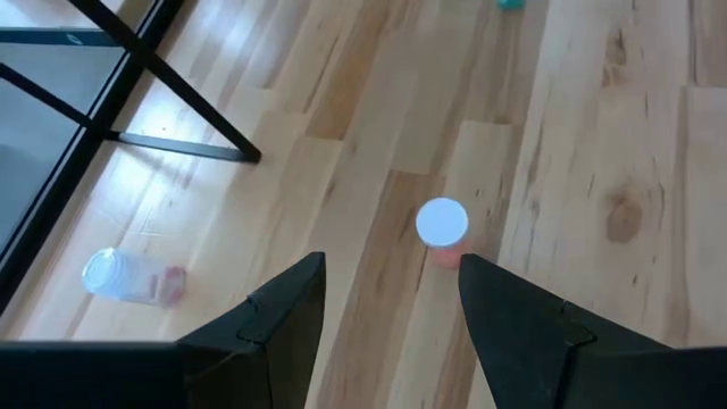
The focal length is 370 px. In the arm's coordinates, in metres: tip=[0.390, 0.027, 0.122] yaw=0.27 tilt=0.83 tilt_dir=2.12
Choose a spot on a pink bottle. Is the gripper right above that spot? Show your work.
Pink bottle: pixel (442, 227)
Where the gripper would land: (446, 327)
Offset right in the image ≈ 0.008 m
Offset up in the image ≈ 0.040 m
Image right, in the arm's axes = (cos(yaw), sin(yaw)) = (cos(0.27), sin(0.27)) = (0.964, 0.267)
Image up, in the arm's axes = (-sin(yaw), cos(yaw)) = (-0.267, 0.964)
Move = offset right × image right + offset up × image up = 0.008 × (0.964, 0.267) + 0.040 × (-0.267, 0.964) = (-0.003, 0.041) m
Target = tip + move = (0.390, 0.027) + (-0.003, 0.041) = (0.387, 0.068) m
Distance to move = √((-0.003)² + 0.041²) = 0.041 m
Lined up (within 0.02 m)? 0.041 ≥ 0.02, so no
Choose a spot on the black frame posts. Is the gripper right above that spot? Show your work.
Black frame posts: pixel (193, 93)
Where the gripper would land: (446, 327)
Offset right in the image ≈ -0.141 m
Offset up in the image ≈ 0.141 m
Image right, in the arm's axes = (cos(yaw), sin(yaw)) = (cos(0.27), sin(0.27)) = (0.964, 0.267)
Image up, in the arm's axes = (-sin(yaw), cos(yaw)) = (-0.267, 0.964)
Move = offset right × image right + offset up × image up = -0.141 × (0.964, 0.267) + 0.141 × (-0.267, 0.964) = (-0.174, 0.098) m
Target = tip + move = (0.390, 0.027) + (-0.174, 0.098) = (0.216, 0.125) m
Distance to move = √((-0.174)² + 0.098²) = 0.200 m
Lined up (within 0.02 m)? 0.200 ≥ 0.02, so no
